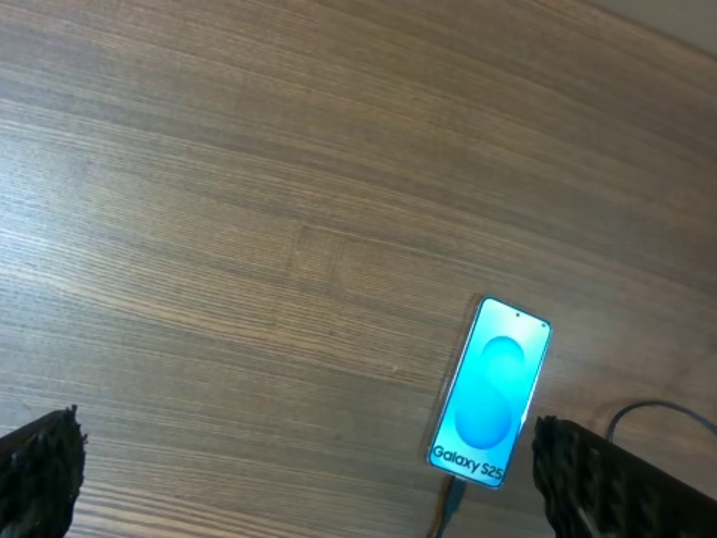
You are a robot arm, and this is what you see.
Measured along its longest side, the phone is about 14.5 cm.
From where the picture was taken, the phone is about 39.9 cm away.
